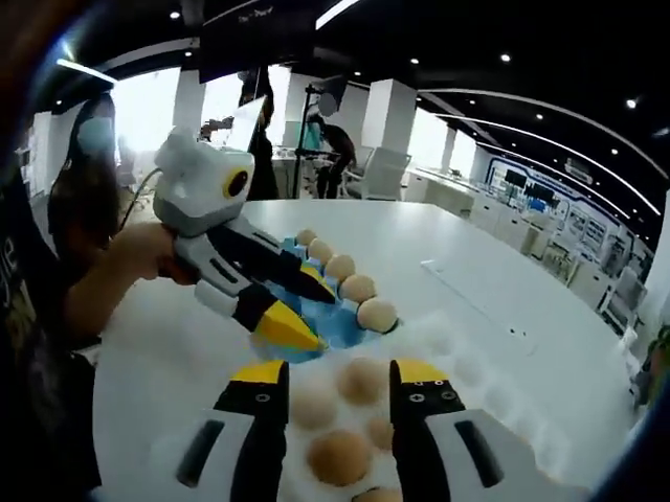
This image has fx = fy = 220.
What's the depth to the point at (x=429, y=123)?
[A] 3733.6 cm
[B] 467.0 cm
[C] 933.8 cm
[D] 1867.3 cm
B
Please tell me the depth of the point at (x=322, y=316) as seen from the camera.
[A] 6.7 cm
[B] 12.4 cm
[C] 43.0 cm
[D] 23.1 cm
D
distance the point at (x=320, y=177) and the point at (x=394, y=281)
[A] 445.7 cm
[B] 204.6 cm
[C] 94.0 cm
B
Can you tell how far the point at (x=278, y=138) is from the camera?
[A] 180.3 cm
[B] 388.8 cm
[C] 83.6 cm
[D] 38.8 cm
B
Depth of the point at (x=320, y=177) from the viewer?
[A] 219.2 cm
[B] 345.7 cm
A
